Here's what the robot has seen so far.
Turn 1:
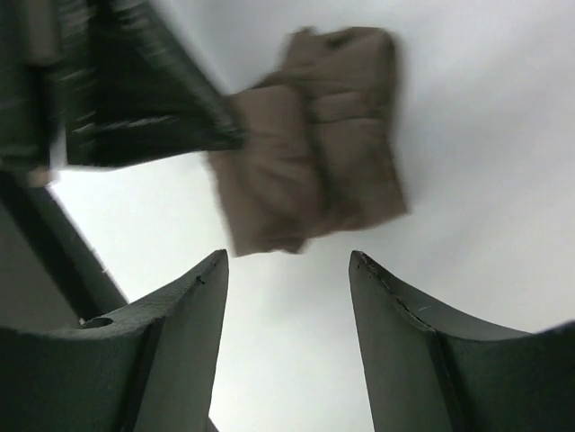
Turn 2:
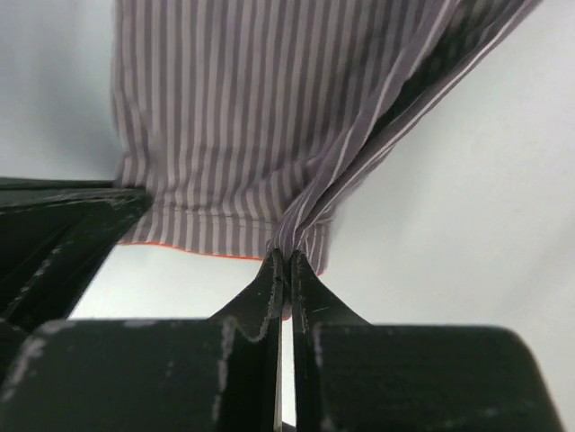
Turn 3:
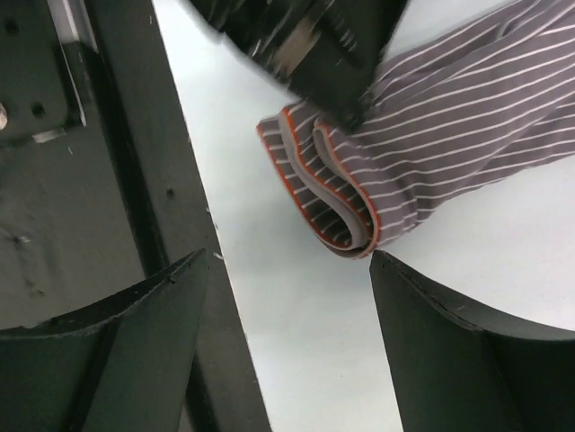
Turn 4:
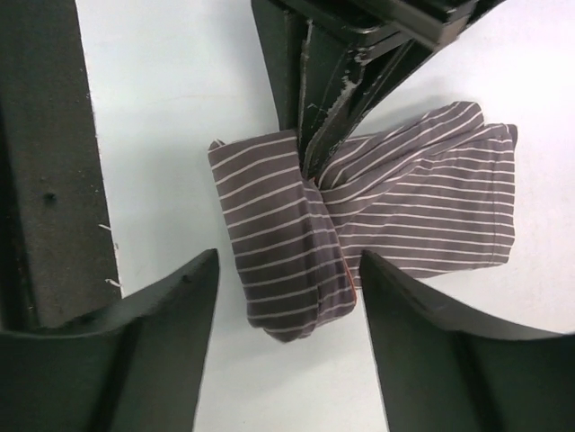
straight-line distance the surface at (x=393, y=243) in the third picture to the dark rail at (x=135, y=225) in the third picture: 14.6 centimeters
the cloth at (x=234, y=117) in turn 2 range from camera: 17.5 centimeters
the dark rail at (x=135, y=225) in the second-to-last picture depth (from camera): 19.4 centimeters
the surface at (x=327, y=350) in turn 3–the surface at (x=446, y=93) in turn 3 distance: 15.8 centimeters
